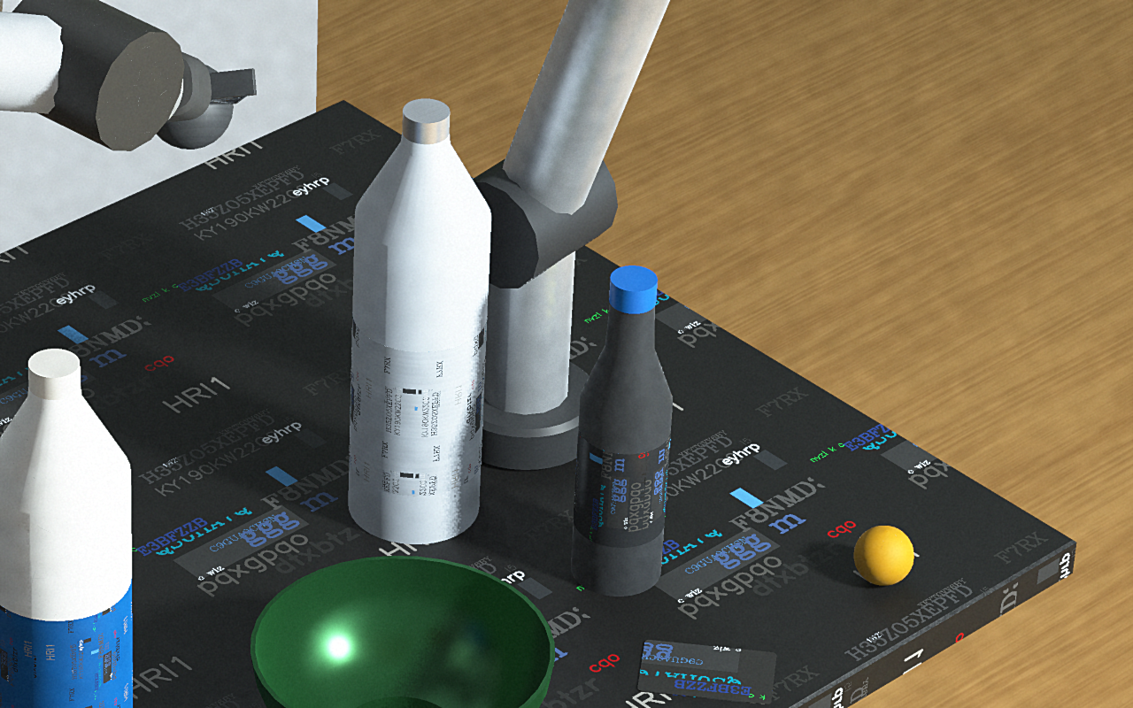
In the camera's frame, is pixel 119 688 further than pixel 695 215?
No

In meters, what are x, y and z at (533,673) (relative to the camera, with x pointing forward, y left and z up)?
(3.013, 0.021, -0.201)

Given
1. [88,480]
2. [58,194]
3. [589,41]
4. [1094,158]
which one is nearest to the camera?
[88,480]

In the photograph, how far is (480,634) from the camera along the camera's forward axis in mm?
3055

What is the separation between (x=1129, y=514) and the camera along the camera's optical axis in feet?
15.04

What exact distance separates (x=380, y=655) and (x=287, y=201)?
0.57 meters

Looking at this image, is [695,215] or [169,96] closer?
[169,96]

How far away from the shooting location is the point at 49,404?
280.0 cm

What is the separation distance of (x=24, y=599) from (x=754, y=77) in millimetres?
2470

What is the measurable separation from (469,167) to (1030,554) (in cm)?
190.5

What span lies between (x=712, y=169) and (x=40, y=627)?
228.1 cm

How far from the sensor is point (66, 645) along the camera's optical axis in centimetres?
286.6

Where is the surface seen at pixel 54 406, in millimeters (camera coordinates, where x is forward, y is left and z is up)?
(2801, 299, -31)

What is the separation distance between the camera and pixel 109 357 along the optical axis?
132.14 inches

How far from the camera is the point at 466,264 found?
3079mm

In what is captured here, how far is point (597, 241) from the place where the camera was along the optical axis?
4.94 m

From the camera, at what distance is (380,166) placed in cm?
357.7

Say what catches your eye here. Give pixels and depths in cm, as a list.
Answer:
- bottle (419, 339): 309.9 cm
